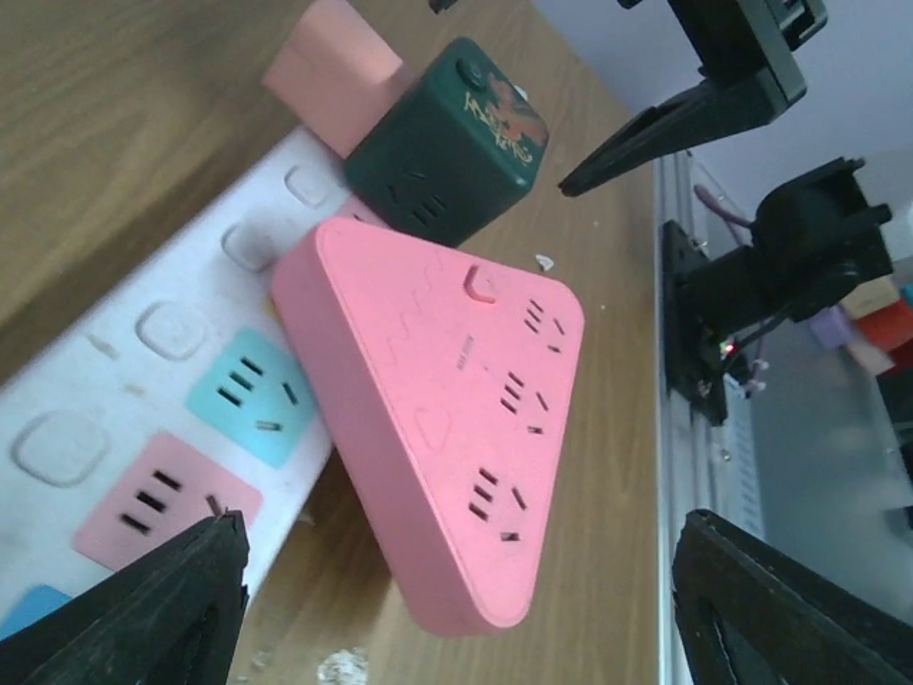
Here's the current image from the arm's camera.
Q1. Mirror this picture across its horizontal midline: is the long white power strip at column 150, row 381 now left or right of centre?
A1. left

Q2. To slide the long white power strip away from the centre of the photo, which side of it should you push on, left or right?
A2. right

